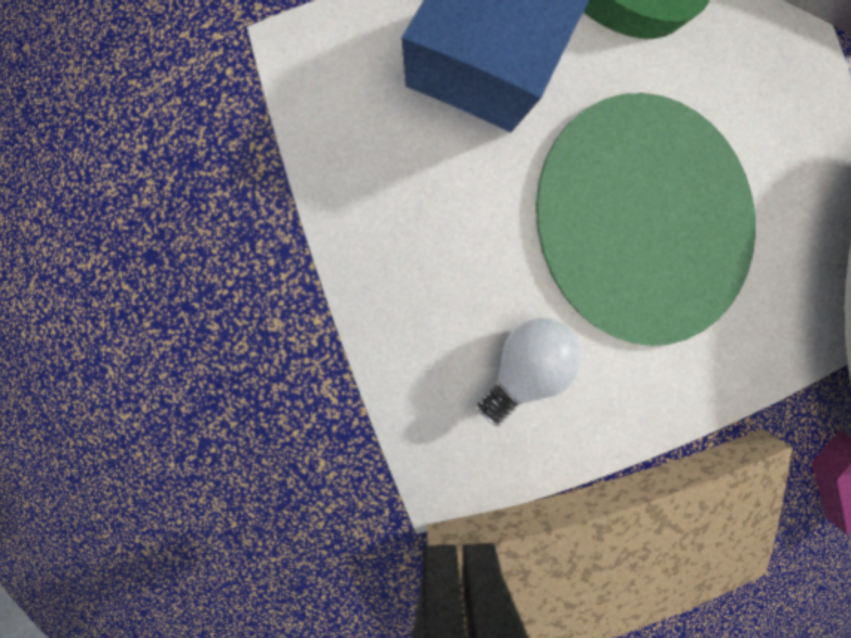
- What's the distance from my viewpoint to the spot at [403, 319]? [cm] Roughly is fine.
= 16
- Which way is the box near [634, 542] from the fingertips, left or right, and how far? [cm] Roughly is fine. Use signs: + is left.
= -8
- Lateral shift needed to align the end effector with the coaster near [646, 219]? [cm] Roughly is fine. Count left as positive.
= -7
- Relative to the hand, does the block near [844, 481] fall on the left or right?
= right
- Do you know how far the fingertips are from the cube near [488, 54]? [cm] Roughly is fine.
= 13
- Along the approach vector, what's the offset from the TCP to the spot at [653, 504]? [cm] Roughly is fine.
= 5
